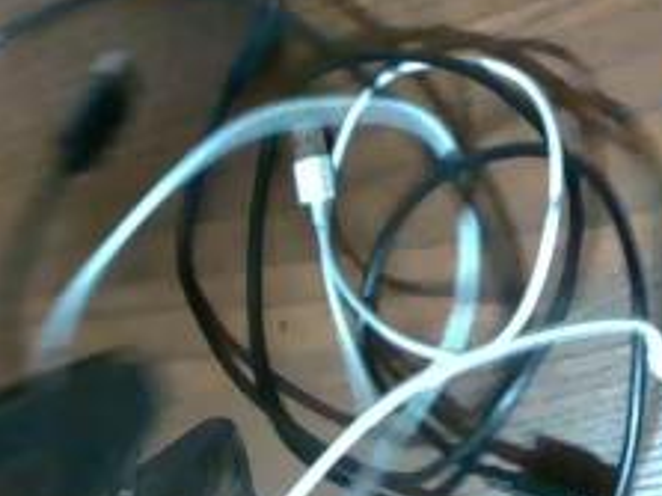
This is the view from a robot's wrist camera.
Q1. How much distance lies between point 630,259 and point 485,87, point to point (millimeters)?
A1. Around 68mm, point to point.

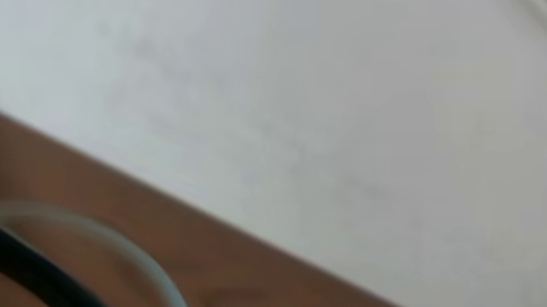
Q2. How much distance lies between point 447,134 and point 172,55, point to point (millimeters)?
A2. Around 256mm, point to point.

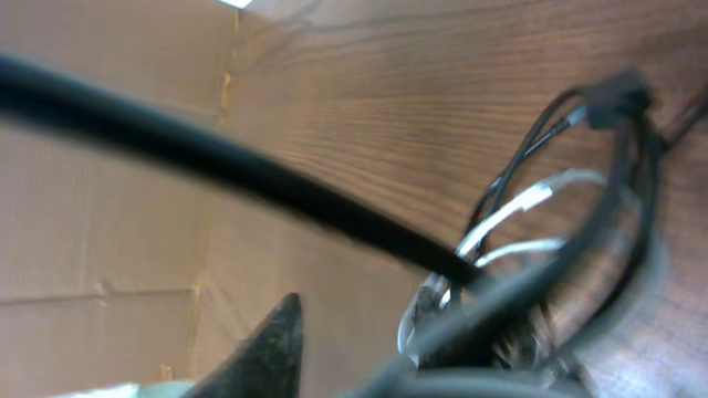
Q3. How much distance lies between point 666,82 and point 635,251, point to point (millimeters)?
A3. Around 78mm, point to point.

